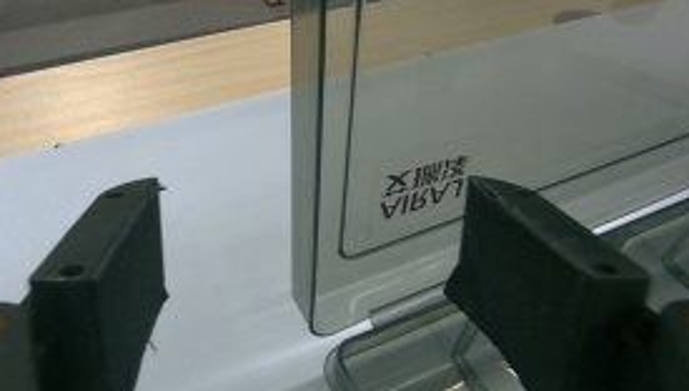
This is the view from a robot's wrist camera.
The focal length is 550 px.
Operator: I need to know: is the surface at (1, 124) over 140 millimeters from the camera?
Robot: Yes.
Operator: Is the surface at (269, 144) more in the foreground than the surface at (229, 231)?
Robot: No.
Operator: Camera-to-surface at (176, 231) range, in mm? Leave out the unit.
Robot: 209
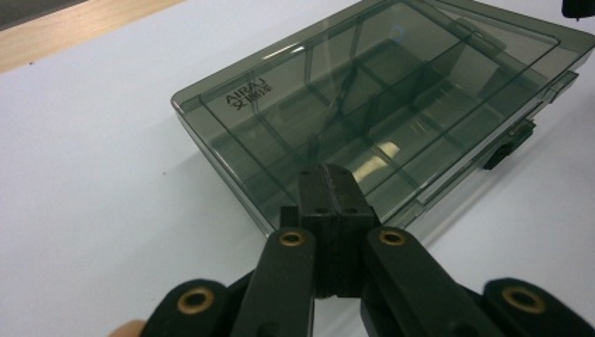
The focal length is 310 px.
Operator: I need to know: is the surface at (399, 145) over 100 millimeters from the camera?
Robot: Yes.
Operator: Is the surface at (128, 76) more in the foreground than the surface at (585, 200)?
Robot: No.
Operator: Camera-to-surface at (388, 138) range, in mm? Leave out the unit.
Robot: 206
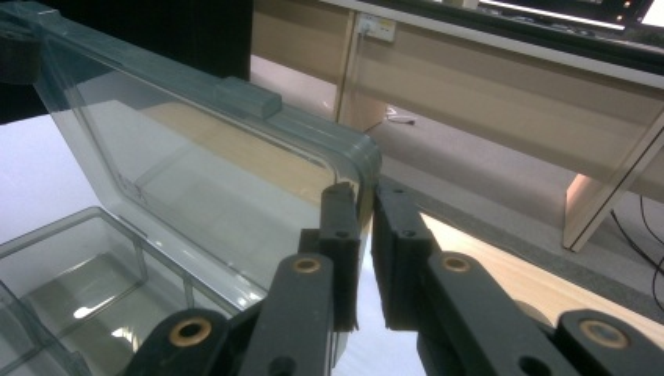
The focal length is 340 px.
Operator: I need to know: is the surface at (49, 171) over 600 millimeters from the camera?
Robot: No.
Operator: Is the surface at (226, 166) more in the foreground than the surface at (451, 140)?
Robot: Yes.
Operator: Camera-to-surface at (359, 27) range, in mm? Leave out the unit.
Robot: 1415
